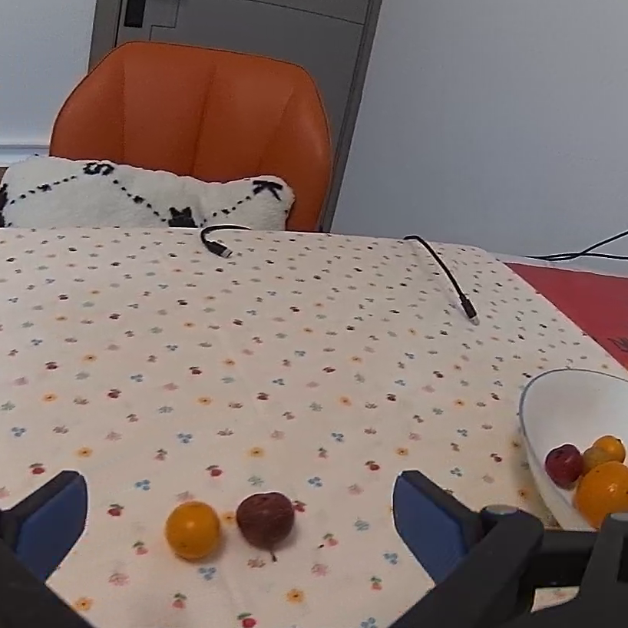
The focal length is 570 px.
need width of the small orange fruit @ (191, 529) 2.3 centimetres
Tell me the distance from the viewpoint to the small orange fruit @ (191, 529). 22.7 centimetres
